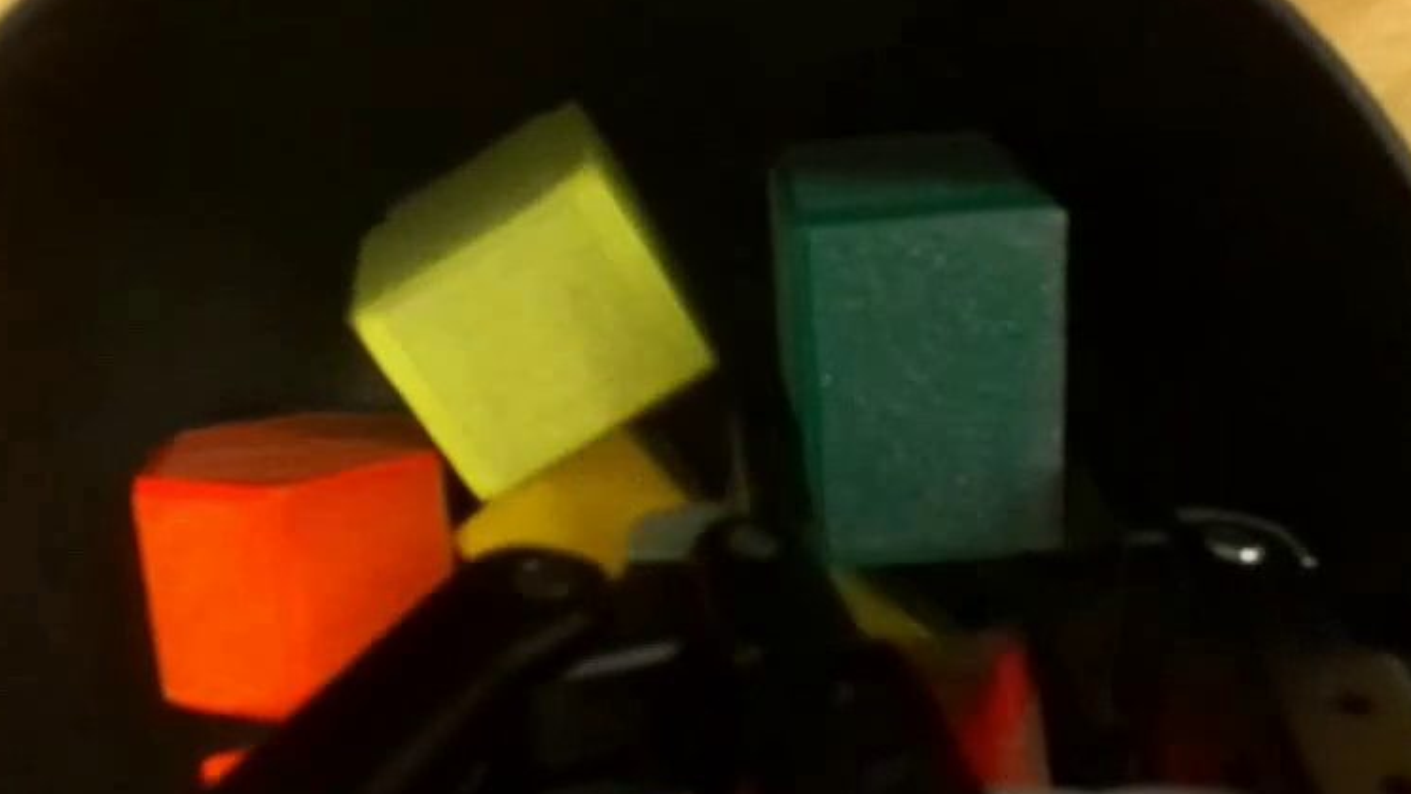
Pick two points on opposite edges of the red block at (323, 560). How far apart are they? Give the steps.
True span: about 3.5 cm
Endpoints: (147, 587), (452, 541)
Apparent span = sqrt((452 - 147)^2 + (587 - 541)^2) = 308 px
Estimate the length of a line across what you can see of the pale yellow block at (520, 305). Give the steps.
True span: about 3.4 cm
Endpoints: (393, 384), (647, 229)
Apparent span = sqrt((647 - 393)^2 + (384 - 229)^2) = 298 px
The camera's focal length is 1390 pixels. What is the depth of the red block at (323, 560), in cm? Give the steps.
Distance from the camera = focal length * true span / apparent span = 1390 * 3.5 / 308 = 15.8 cm
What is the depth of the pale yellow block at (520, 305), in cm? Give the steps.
Distance from the camera = focal length * true span / apparent span = 1390 * 3.4 / 298 = 15.9 cm
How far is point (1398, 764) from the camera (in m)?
0.090
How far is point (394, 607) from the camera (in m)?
0.161
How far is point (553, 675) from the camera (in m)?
0.109
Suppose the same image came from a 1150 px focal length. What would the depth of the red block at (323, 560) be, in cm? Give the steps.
Distance from the camera = focal length * true span / apparent span = 1150 * 3.5 / 308 = 13.1 cm
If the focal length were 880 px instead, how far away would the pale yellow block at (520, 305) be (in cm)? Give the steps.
Distance from the camera = focal length * true span / apparent span = 880 * 3.4 / 298 = 10.0 cm
